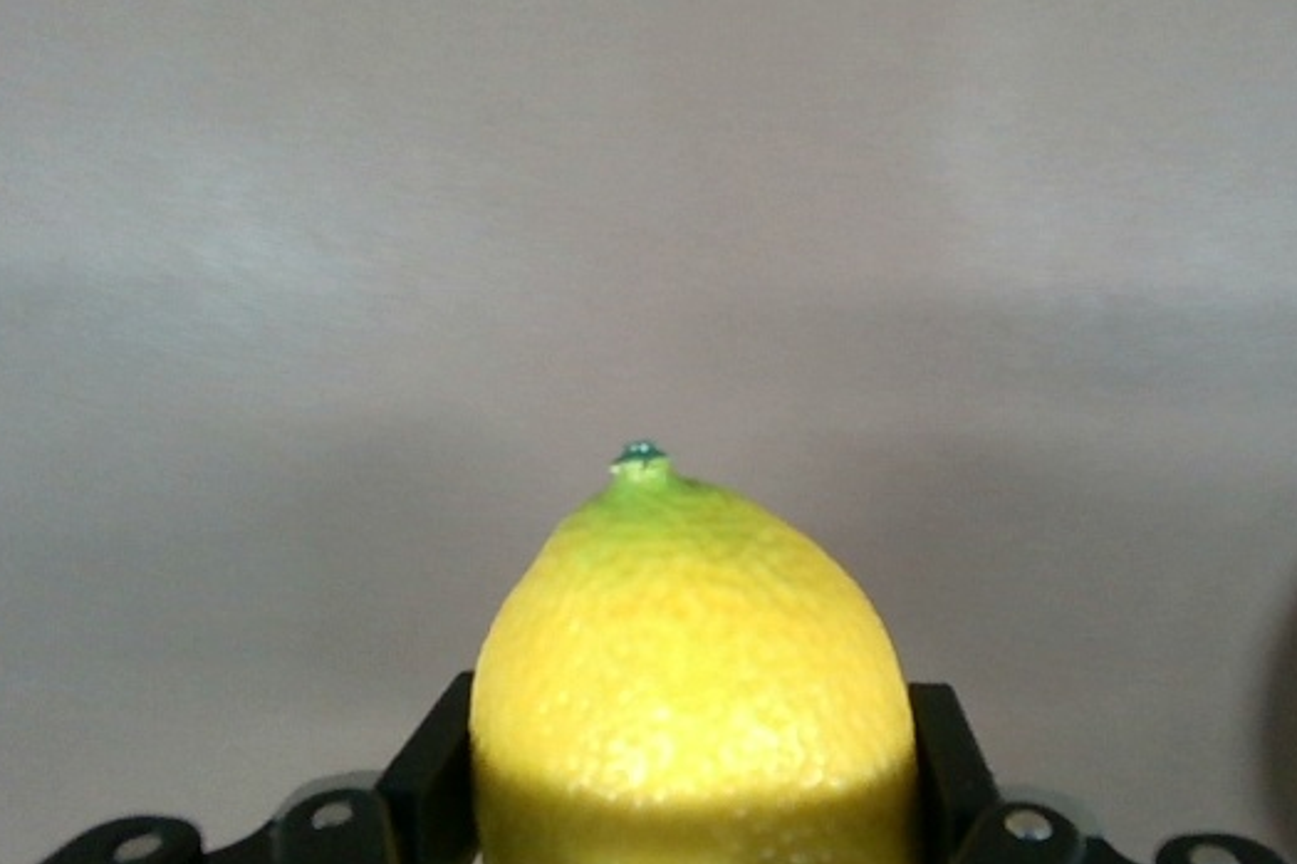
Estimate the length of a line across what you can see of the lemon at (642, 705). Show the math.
Actual size ≈ 5.9 cm
Opposite edges: (471, 705), (907, 705)
Size in pixels = 907 - 471 = 436 px
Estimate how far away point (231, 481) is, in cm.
27.1
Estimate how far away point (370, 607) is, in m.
0.278
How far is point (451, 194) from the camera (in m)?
0.271
